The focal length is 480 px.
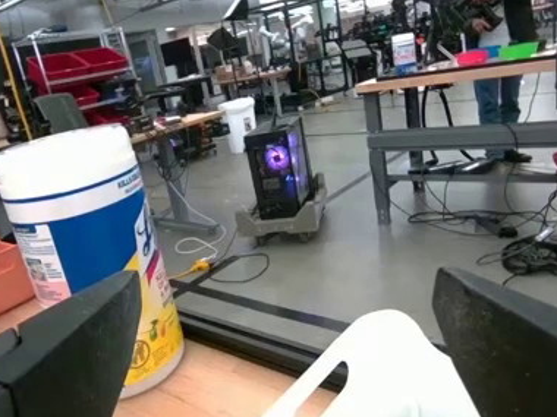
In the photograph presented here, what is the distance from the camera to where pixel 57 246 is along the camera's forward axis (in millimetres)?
320

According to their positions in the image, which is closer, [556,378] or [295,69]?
[556,378]

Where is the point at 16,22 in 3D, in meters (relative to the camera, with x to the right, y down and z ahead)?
(-2.169, -1.544, 3.725)

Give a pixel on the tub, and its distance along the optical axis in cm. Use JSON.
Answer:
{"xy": [78, 249], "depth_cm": 32.3}

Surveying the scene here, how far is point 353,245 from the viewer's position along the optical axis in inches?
87.89

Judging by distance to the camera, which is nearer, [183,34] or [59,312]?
[59,312]

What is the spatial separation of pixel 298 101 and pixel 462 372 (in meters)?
4.489

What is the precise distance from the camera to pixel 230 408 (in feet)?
1.192

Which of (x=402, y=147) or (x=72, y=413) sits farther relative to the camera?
(x=402, y=147)

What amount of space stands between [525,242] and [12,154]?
2098 millimetres

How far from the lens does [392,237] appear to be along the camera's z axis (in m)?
2.243

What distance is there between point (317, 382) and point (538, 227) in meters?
2.182

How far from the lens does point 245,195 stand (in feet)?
10.381

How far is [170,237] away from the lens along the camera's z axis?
8.785 feet

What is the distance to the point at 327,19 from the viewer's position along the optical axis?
14.664ft

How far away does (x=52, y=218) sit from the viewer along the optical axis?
1.024ft

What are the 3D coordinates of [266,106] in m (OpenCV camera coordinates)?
(-0.122, -0.920, 4.254)

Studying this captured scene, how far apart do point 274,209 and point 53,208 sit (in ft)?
7.054
